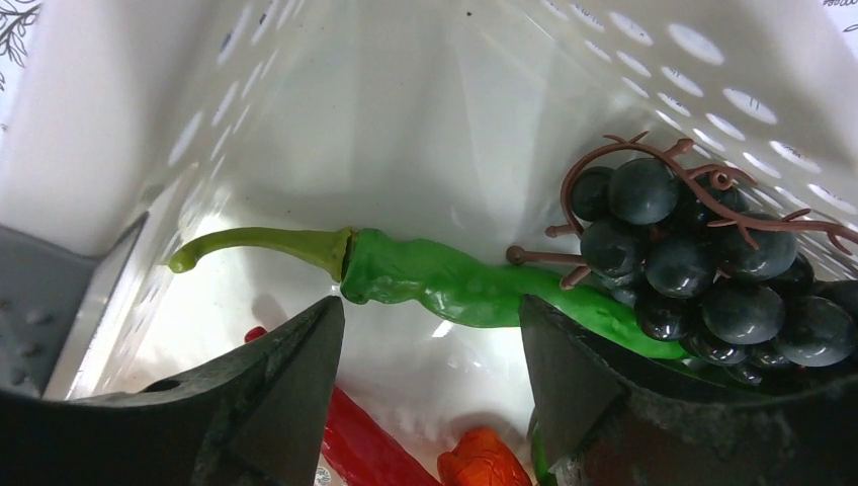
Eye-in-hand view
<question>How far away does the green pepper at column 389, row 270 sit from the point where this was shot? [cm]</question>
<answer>13.3</answer>
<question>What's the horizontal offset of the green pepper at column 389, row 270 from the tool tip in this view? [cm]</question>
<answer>left by 1.3</answer>
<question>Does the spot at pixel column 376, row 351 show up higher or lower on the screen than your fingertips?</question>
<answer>lower</answer>
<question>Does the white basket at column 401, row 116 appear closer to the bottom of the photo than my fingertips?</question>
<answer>no</answer>
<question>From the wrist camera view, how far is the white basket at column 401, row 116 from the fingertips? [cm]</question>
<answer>6.1</answer>
